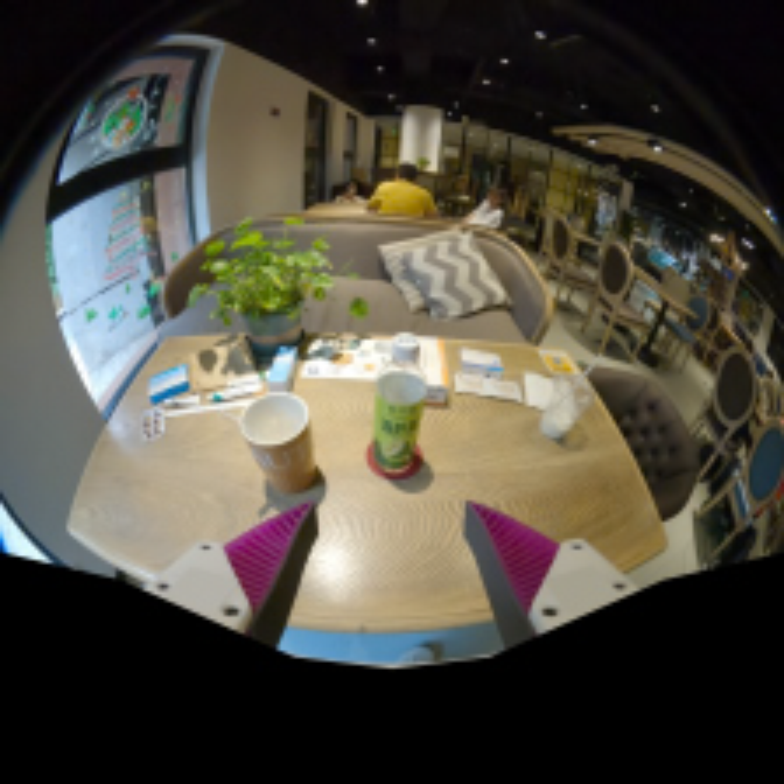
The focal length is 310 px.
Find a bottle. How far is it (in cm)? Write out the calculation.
Position in the image: (400, 386)
Edges: (376, 402), (421, 402)
Size in the image = 421 - 376 = 45 px
True size ~ 5.4 cm
Depth = focal length * true size / size in the image = 310 * 5.4 / 45 = 37.2 cm
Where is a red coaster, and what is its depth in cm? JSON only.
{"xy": [411, 470], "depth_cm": 46.2}
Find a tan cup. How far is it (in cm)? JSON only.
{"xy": [274, 428], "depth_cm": 39.9}
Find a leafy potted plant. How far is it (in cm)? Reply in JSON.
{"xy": [267, 285], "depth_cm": 52.8}
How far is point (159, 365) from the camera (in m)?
0.60
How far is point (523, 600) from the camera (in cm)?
6.7
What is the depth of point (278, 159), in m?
2.04
